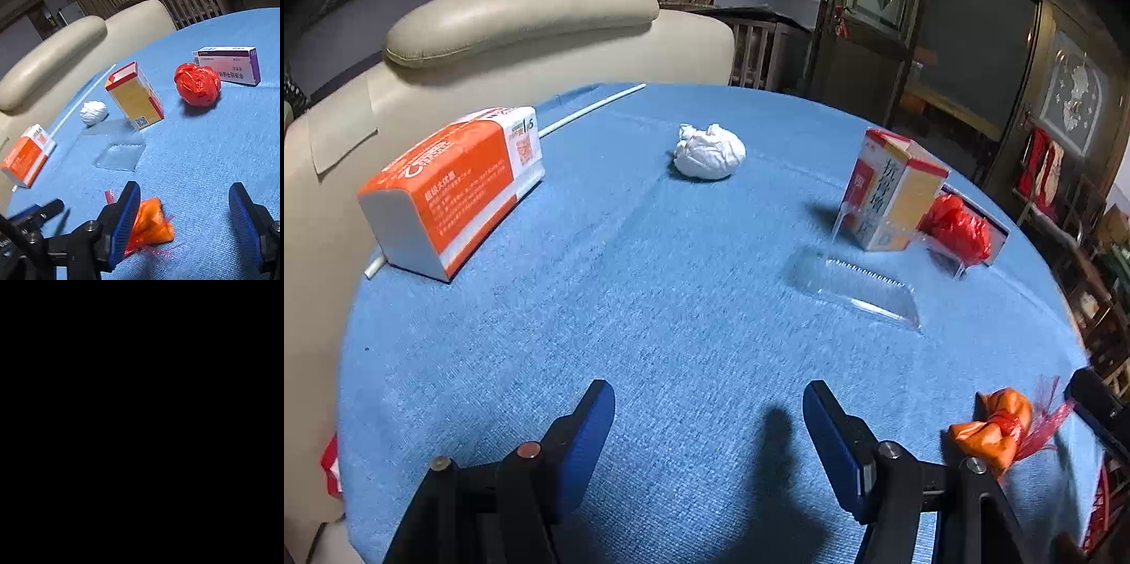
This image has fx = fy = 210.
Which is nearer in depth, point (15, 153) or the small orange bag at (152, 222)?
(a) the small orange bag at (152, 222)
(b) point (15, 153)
a
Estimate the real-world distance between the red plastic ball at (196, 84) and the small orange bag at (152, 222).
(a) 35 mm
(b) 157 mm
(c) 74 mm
b
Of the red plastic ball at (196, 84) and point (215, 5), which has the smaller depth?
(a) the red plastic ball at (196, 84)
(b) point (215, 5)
a
